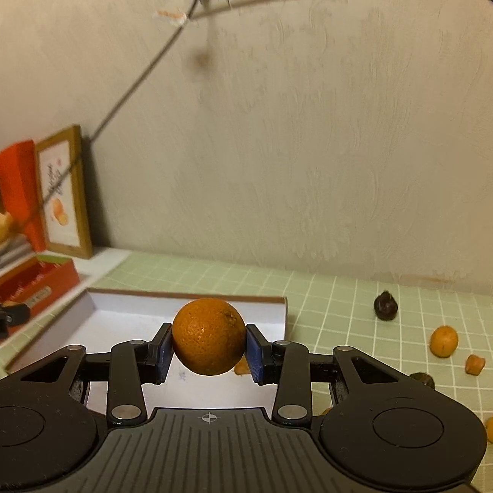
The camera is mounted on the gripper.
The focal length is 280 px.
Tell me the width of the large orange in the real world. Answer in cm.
3.2 centimeters
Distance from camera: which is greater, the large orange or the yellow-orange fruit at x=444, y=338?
the yellow-orange fruit
